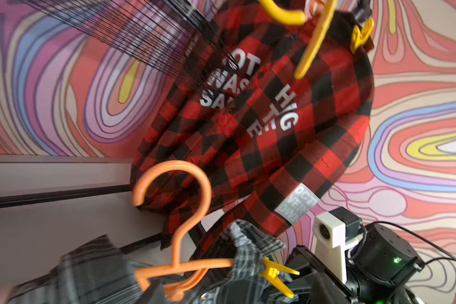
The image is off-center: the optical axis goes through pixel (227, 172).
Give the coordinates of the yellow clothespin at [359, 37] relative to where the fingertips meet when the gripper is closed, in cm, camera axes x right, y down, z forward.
(19.4, -24.0, 21.9)
